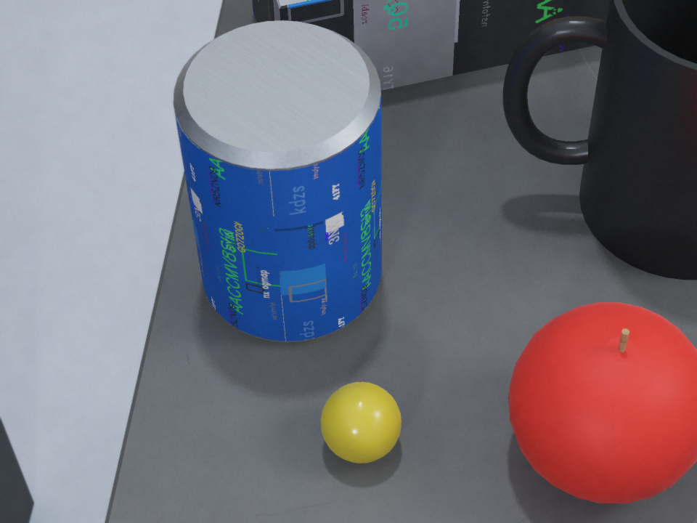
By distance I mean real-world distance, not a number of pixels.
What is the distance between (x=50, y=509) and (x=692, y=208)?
1.141 m

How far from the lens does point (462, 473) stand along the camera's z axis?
0.531 meters

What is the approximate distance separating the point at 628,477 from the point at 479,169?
0.186 m

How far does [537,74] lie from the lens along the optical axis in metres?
0.661

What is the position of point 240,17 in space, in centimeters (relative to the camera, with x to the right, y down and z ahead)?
(-5.2, -11.8, 69.0)

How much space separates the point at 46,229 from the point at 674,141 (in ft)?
4.499

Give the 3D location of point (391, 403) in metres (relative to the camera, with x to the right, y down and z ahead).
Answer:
(0.016, 0.052, 0.521)

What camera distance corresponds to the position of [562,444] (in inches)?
19.00

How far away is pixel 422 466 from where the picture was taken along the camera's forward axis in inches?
20.97

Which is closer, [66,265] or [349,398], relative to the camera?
[349,398]

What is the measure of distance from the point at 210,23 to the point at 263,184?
158.6cm

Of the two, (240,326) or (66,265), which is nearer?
(240,326)

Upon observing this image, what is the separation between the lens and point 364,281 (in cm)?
55.9

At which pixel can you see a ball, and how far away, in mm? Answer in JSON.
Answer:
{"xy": [361, 422], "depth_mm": 513}

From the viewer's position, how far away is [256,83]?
505 millimetres

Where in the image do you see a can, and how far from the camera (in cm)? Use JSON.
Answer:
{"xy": [284, 177], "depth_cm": 48.8}

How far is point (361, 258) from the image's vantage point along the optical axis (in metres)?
0.545

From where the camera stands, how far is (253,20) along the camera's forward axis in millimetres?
688

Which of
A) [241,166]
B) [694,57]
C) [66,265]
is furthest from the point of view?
[66,265]
